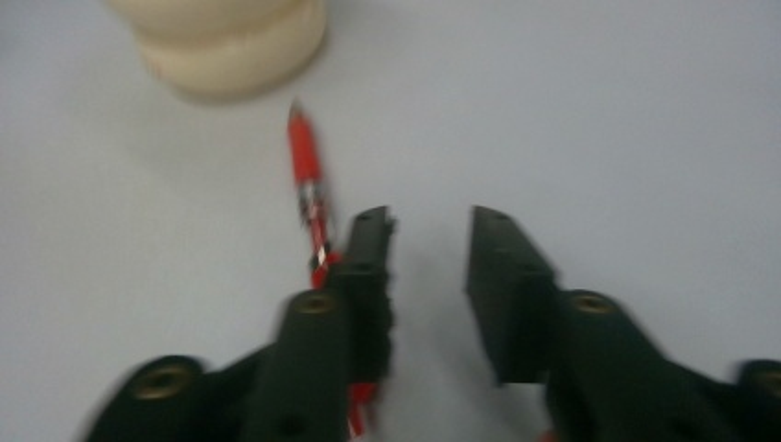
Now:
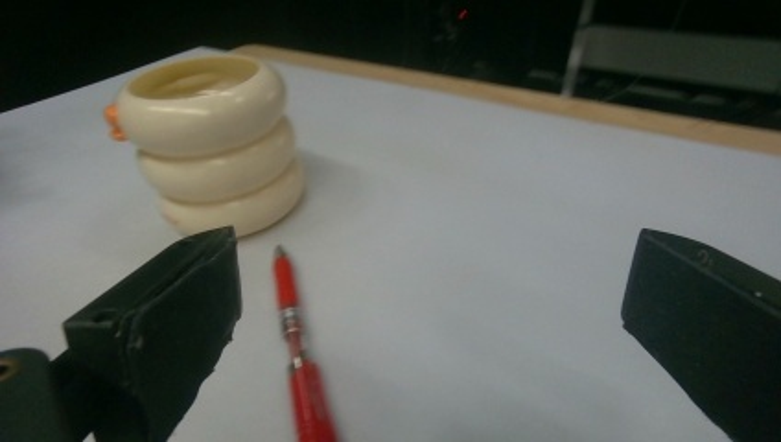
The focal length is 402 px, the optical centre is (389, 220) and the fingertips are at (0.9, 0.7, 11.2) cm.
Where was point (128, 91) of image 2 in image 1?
out of view
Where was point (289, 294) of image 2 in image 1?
[308, 165]
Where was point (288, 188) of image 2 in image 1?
[304, 27]
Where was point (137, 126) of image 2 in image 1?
out of view
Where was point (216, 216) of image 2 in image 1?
[212, 64]
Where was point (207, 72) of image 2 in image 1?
out of view
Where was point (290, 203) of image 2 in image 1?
[308, 47]
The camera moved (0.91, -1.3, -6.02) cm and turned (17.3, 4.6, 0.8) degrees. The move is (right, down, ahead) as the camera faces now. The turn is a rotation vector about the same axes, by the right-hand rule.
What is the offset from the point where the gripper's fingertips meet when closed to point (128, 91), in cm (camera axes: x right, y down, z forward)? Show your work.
Same point in image 1: out of view, so can't triangulate
Estimated depth ≈ 23.3 cm
Right of the camera ≈ -15.4 cm
Down from the camera ≈ -7.6 cm
From the fingertips = (right, down, depth) − fingertips = (-15.4, -7.6, 23.3) − (0.9, 0.7, 11.2) = (-16.3, -8.3, 12.1) cm
Is that point where the fingertips would close? no
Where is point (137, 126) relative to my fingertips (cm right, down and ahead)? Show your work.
Same point in image 1: out of view, so can't triangulate
Estimated depth ≈ 22.1 cm
Right of the camera ≈ -14.0 cm
Down from the camera ≈ -5.3 cm
From the fingertips = (right, down, depth) − fingertips = (-14.0, -5.3, 22.1) − (0.9, 0.7, 11.2) = (-14.9, -6.0, 10.9) cm
Is that point where the fingertips would close? no
